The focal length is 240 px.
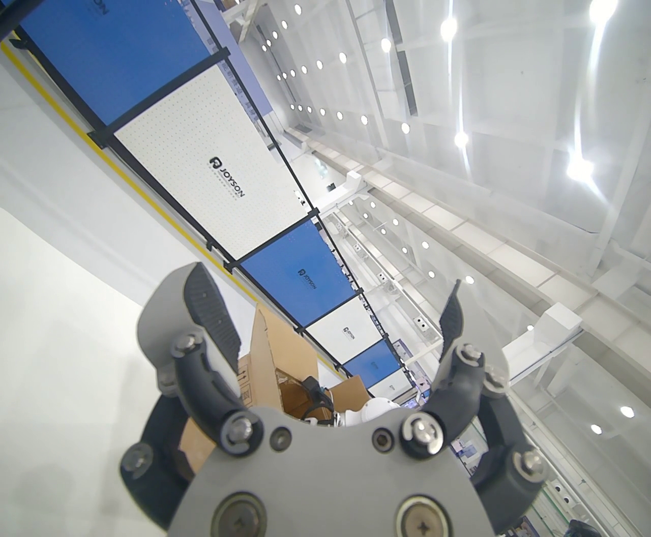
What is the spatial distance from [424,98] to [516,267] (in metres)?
6.328

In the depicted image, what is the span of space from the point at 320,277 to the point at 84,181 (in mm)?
2358

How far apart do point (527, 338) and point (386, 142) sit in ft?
29.436

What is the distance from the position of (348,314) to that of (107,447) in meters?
3.529

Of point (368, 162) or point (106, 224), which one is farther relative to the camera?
point (368, 162)

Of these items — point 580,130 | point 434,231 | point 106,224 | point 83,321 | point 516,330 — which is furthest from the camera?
point 434,231

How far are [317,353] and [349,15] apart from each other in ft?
36.695

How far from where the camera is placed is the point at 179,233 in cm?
214.1

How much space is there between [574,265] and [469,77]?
20.762 feet

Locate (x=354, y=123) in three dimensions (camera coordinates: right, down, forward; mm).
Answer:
(1092, -6951, 11487)

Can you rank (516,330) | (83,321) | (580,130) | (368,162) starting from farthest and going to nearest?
(368,162) > (516,330) > (580,130) > (83,321)

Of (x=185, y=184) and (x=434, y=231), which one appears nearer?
(x=185, y=184)

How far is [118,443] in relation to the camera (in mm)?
313

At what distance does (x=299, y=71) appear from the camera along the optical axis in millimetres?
12207

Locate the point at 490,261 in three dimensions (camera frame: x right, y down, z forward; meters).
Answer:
(5.114, -0.212, 7.734)

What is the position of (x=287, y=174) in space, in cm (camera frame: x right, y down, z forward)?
(-43.8, -92.2, 237.4)

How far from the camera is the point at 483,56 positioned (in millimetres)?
6055

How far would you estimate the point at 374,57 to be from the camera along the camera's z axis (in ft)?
27.556

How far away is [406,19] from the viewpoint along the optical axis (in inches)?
267.23

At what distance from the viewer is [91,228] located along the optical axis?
1.284m

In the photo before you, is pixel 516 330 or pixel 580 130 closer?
pixel 580 130

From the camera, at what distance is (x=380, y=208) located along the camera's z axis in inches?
482.22

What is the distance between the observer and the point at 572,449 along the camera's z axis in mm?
7452
